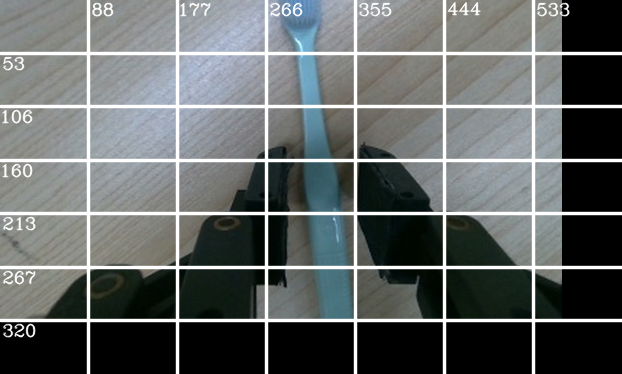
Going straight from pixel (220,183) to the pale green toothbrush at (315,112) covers 4.2 cm.
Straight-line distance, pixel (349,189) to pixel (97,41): 9.9 cm.
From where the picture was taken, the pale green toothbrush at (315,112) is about 10.4 cm away.
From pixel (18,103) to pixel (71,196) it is 3.6 cm.
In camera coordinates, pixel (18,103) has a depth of 11.0 cm.
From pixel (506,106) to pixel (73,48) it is 14.7 cm.
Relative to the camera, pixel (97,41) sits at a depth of 10.4 cm.
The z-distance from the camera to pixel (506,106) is 10.4 cm.
